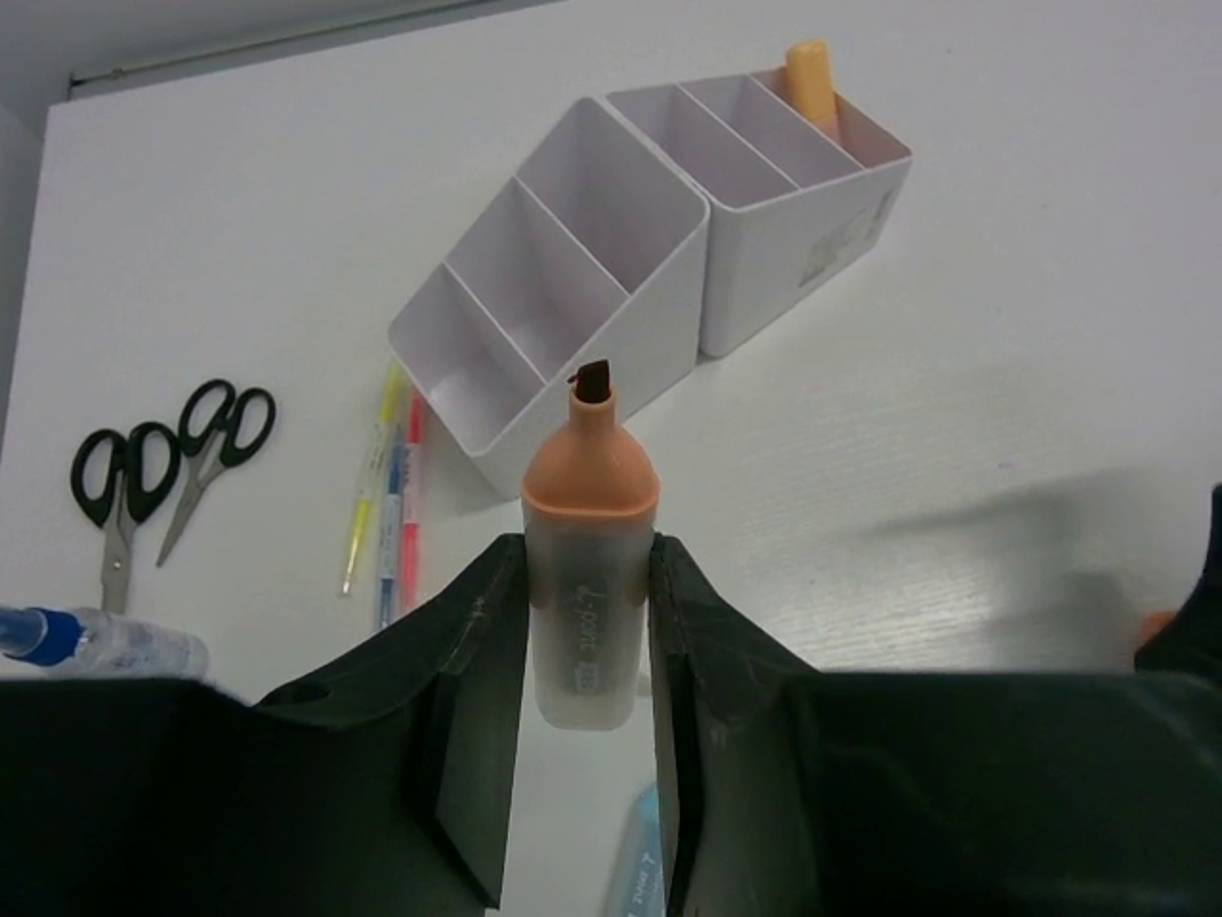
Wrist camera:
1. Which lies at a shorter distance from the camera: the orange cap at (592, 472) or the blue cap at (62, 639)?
The orange cap.
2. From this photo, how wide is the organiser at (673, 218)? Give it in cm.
roughly 15.1 cm
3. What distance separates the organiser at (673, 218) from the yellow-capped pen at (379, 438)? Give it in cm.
Straight line: 21.3 cm.
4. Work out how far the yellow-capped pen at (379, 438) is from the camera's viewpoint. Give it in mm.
The yellow-capped pen at (379, 438) sits about 435 mm away.
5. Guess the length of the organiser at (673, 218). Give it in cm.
Roughly 25.6 cm at its longest.
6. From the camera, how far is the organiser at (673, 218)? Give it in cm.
Roughly 33.9 cm from the viewpoint.
